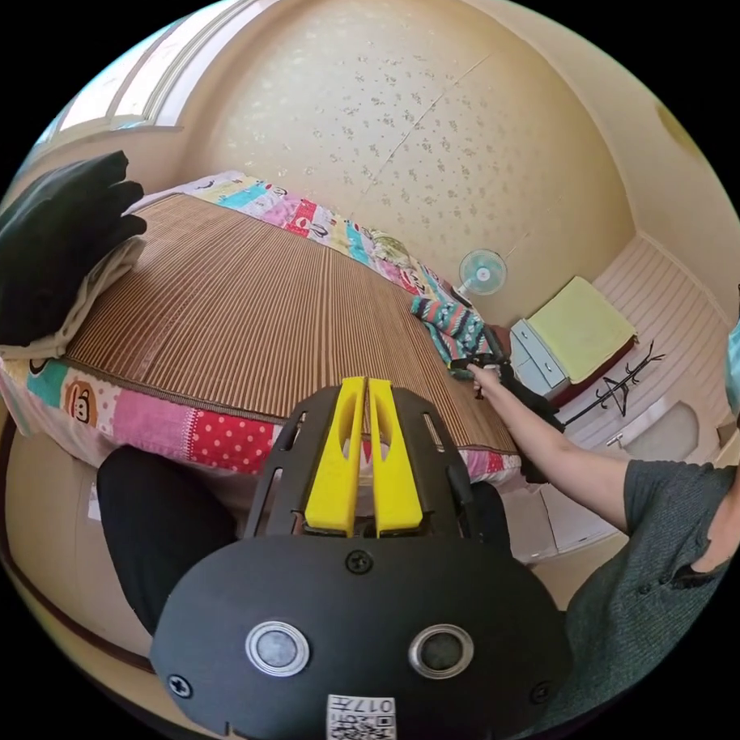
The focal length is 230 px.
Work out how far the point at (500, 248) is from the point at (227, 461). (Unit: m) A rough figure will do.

2.6

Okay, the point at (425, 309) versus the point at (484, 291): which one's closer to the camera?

point at (425, 309)

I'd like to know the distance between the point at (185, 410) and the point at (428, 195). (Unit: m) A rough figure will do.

2.1

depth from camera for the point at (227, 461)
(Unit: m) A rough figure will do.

0.3

